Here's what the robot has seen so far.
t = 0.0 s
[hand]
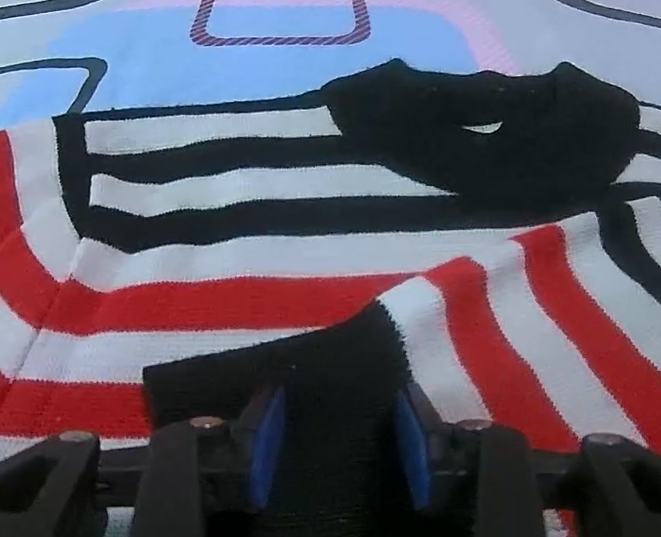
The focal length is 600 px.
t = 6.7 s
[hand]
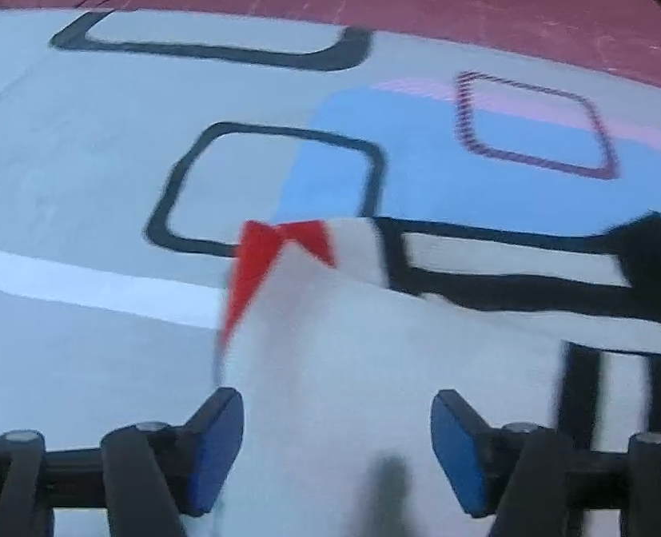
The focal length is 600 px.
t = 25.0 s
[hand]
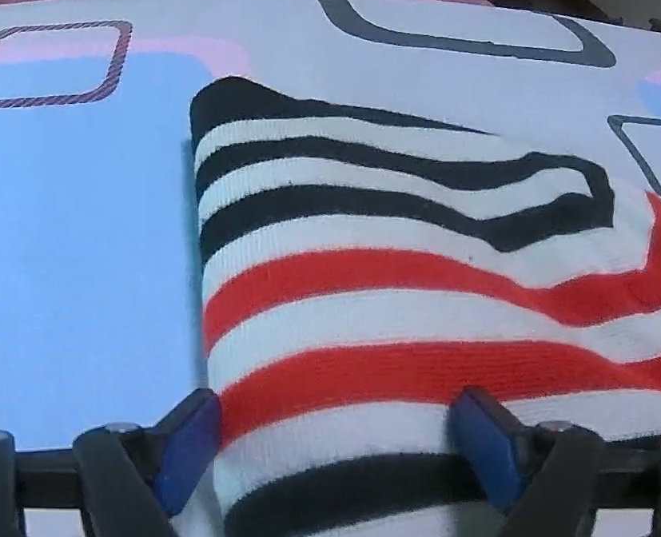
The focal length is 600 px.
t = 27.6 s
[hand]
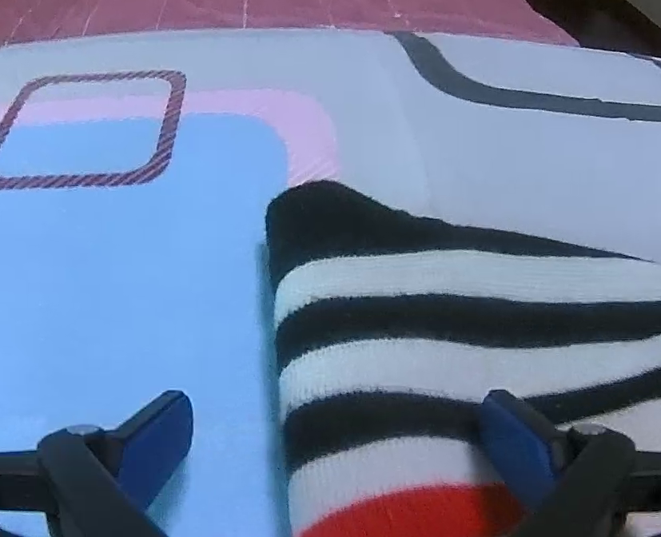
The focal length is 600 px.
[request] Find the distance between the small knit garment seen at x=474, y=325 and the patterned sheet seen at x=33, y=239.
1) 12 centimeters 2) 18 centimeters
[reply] 2
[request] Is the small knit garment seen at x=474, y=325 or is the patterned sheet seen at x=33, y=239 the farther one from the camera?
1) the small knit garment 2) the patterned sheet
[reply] 2
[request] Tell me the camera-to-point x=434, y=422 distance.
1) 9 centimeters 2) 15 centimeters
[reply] 2
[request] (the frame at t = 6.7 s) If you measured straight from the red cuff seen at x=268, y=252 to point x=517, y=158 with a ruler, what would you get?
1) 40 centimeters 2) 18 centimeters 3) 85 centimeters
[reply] 2
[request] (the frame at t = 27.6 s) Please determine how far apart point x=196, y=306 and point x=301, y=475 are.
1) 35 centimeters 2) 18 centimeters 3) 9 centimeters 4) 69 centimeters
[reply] 3
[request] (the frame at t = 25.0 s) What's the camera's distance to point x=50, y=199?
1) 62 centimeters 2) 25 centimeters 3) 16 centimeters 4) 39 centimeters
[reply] 2
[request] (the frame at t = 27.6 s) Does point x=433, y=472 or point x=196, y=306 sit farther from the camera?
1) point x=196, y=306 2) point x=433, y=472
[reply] 1
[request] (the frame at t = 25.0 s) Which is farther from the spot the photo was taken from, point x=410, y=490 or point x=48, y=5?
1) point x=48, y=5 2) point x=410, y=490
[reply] 1
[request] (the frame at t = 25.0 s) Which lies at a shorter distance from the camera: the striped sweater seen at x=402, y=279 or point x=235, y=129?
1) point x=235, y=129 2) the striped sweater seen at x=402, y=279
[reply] 2
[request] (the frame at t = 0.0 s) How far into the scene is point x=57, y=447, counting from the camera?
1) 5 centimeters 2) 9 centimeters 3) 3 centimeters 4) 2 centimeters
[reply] 2
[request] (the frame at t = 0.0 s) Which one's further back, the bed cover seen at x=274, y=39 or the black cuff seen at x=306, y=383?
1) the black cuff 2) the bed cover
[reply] 2
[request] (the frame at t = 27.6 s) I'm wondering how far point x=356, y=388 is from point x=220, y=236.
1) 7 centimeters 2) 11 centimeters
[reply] 2
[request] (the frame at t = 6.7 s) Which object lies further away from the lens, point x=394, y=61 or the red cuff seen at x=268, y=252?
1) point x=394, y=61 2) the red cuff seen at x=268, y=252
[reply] 1
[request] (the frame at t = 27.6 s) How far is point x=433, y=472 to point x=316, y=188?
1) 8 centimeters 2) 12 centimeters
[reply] 2
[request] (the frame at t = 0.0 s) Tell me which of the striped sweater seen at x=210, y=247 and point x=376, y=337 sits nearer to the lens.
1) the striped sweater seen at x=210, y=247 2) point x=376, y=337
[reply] 2
